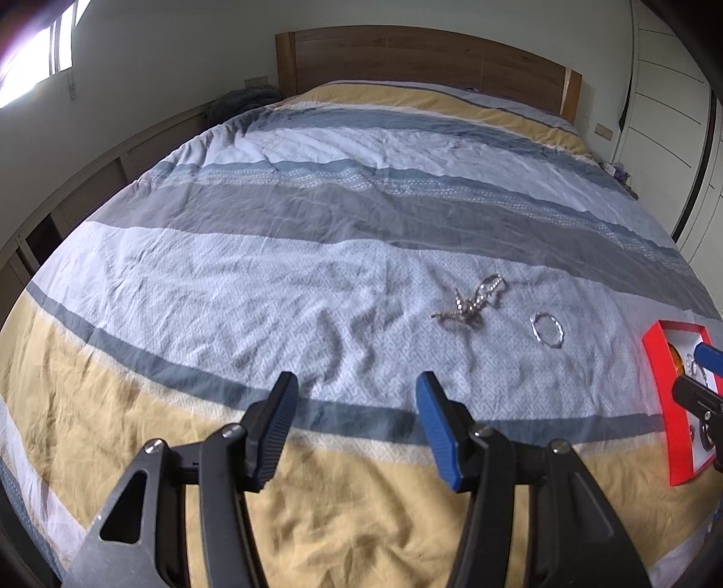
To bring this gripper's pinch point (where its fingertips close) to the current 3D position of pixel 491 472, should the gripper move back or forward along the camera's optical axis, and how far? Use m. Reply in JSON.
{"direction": "back", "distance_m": 0.072}

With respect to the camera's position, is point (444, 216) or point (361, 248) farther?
point (444, 216)

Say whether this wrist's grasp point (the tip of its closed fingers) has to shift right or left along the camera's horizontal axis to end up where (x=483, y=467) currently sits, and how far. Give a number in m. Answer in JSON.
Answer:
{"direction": "right", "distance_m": 0.036}

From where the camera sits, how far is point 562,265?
0.280 m

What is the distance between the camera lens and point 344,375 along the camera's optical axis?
0.200m

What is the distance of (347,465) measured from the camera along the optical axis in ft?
0.516

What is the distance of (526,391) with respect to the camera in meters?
0.184

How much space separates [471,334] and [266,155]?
22.06 inches

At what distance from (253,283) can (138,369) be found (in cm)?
14.4

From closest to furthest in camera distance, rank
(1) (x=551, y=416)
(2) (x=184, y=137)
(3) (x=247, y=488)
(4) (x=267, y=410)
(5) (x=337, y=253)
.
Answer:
1. (3) (x=247, y=488)
2. (4) (x=267, y=410)
3. (1) (x=551, y=416)
4. (5) (x=337, y=253)
5. (2) (x=184, y=137)

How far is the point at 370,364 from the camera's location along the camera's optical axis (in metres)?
0.205

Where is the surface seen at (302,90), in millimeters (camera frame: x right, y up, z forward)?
(-339, 1300, 1297)

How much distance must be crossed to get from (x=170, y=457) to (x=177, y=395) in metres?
0.146

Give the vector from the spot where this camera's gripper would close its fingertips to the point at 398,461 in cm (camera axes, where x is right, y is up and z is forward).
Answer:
(2.7, -6.6, 2.8)

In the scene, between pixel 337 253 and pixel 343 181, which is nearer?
pixel 337 253

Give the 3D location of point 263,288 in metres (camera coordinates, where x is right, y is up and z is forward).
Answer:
(-0.091, 0.016, 0.258)

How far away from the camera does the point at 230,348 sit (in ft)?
0.694

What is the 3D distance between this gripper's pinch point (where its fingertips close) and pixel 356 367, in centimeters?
7.4

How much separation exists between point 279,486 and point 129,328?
0.220 meters

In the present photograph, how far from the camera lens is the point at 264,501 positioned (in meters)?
0.136

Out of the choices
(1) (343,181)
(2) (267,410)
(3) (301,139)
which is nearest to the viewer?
(2) (267,410)

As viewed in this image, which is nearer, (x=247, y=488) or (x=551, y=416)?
(x=247, y=488)

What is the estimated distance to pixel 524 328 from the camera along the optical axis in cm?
22.6

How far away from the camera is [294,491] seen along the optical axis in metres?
0.143

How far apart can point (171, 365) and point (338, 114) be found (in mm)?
994

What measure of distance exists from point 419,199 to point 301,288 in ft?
0.763

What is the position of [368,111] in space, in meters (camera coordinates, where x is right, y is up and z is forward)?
(0.041, 0.745, 0.882)
